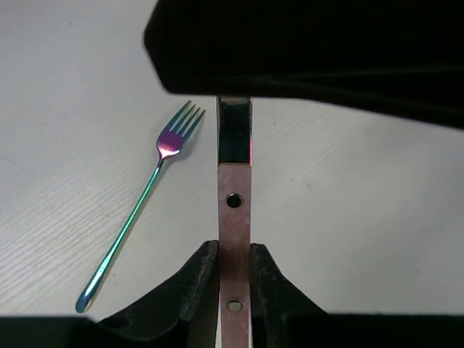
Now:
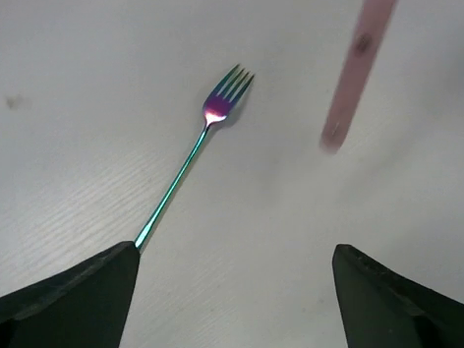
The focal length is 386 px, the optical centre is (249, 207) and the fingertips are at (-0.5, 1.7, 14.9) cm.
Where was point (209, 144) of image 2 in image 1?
[164, 177]
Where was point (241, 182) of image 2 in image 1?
[196, 211]
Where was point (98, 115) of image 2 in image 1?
[55, 153]
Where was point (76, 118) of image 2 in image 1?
[32, 157]
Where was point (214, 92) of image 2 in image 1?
[167, 128]
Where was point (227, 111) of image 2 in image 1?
[180, 145]
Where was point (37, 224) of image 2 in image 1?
out of view
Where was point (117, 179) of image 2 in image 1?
[75, 214]
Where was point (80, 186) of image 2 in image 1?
[38, 223]
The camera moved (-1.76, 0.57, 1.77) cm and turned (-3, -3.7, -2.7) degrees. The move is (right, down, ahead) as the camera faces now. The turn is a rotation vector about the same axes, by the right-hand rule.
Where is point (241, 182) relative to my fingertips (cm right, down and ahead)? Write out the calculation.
In image 1: (196, 211)
Lens distortion: small
Corrected for the turn = (196, 211) rotated by (3, 3.7, 2.7) degrees = (222, 189)
Parallax in x = 222 - 241 = -19 px
Pixels from centre = 222 - 249 = -27 px
Depth = (focal length * move right - pixels from centre * move ahead) / parallax = (386 * (-1.76) - (-27) * 1.77) / (-19) = (-679.36 - (-47.79)) / (-19) = -631.57 / (-19) = 33.2 cm
Right of the camera = (x - centre x) * depth / focal length = (241 - 249) * 33.2 / 386 = -0.7 cm
Down from the camera = (y - centre y) * depth / focal length = (182 - 207) * 33.2 / 386 = -2.2 cm
Offset = (right, down, depth) - fingertips = (-0.7, -2.2, 33.2) - (-0.5, 1.7, 14.9) = (-0.2, -3.9, 18.3) cm
Between the fingers? no
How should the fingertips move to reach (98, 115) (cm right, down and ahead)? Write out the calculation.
In image 1: (55, 153)
Lens distortion: small, but the shift is too small to rely on once the turn is undone
Estimated depth ~ 32.9 cm
Right of the camera = (x - centre x) * depth / focal length = (98 - 249) * 32.9 / 386 = -12.9 cm
Down from the camera = (y - centre y) * depth / focal length = (115 - 207) * 32.9 / 386 = -7.8 cm
Offset = (right, down, depth) - fingertips = (-12.9, -7.8, 32.9) - (-0.5, 1.7, 14.9) = (-12.4, -9.5, 18.0) cm
Between the fingers? no
